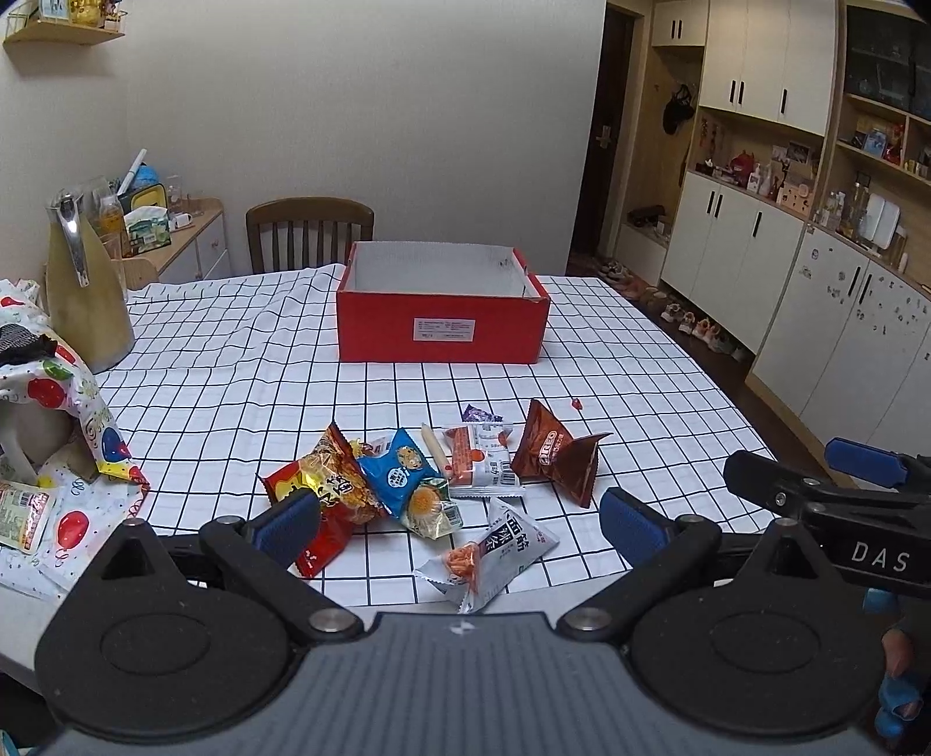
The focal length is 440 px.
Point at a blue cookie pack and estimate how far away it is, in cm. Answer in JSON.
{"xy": [402, 466], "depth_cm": 38.7}
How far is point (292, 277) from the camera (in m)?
0.783
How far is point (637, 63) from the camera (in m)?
2.312
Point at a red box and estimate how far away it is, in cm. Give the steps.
Pixel: (408, 300)
Edge pixels: (336, 301), (549, 303)
Apparent size = √((549 − 336)² + (303 − 301)²) = 213 px
Physical size ≈ 27.1 cm
Distance from the camera = focal length × physical size ÷ apparent size = 440 × 27.1 ÷ 213 = 56.0 cm
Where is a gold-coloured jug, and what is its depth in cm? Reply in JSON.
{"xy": [88, 310], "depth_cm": 45.4}
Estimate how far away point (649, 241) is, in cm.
272.7
